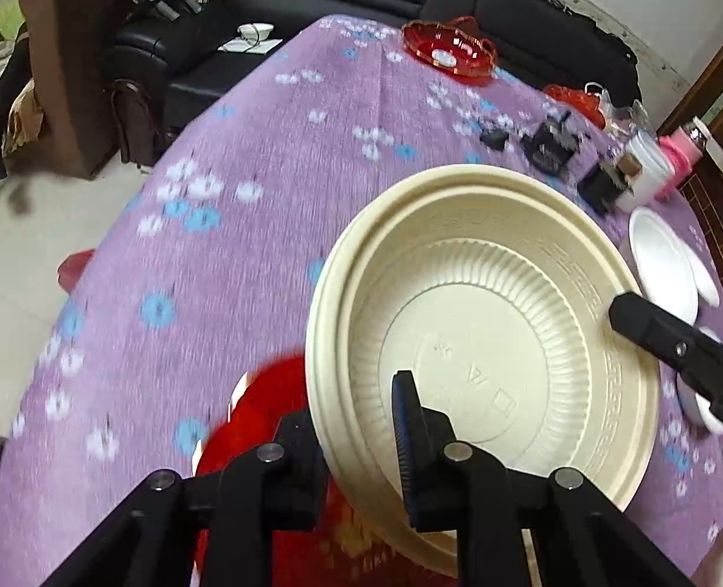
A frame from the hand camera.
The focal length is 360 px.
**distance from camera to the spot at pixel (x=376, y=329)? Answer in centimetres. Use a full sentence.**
Measured from the camera, the spot at pixel (x=376, y=329) is 13.4 cm away.

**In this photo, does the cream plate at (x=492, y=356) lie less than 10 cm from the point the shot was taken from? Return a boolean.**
false

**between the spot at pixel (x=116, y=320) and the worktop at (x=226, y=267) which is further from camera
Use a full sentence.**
When the spot at pixel (x=116, y=320) and the worktop at (x=226, y=267) are compared by camera distance, the farther is the worktop at (x=226, y=267).

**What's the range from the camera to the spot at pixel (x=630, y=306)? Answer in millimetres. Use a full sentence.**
In this image, the depth of the spot at pixel (x=630, y=306) is roughly 120 mm.

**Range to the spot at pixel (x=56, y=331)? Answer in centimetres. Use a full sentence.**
The spot at pixel (x=56, y=331) has a depth from the camera of 17.8 cm.

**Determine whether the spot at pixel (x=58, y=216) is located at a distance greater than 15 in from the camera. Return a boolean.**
true

